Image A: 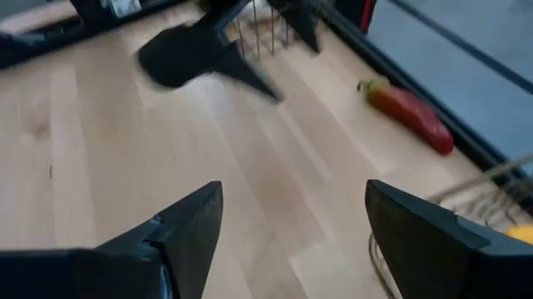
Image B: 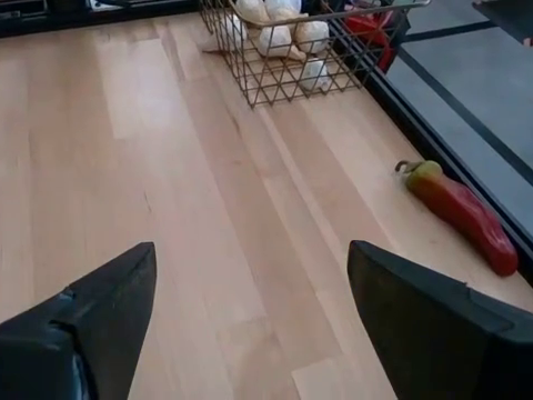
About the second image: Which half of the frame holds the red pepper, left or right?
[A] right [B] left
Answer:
[A] right
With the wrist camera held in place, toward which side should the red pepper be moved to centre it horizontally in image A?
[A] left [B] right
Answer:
[A] left
